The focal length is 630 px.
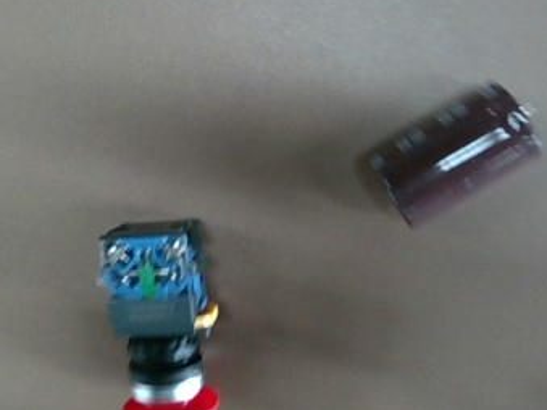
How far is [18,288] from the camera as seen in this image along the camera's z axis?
261mm

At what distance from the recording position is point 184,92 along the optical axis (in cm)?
24.0

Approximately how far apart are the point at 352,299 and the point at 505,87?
9.9 cm

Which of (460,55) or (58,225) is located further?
(58,225)

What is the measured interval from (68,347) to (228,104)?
126mm

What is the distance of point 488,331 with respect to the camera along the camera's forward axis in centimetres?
25.2

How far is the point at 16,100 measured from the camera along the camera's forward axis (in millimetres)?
245

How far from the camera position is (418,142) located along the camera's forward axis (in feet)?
0.719

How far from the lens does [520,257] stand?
0.802ft

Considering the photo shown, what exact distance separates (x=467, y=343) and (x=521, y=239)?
0.047 meters

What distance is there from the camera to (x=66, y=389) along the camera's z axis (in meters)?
0.270

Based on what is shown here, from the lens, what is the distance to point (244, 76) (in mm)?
237

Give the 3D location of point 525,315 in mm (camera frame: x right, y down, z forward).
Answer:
(99, 44, 249)

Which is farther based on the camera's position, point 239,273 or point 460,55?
point 239,273

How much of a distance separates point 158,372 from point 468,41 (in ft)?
0.551

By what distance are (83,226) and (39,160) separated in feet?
0.104

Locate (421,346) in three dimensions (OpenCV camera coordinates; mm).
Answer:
(60, 58, 255)

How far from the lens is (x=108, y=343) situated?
26.4 cm

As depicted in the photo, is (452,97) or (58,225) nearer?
(452,97)

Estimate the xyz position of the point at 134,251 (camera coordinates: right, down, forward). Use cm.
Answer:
(-5.1, 1.7, 22.8)
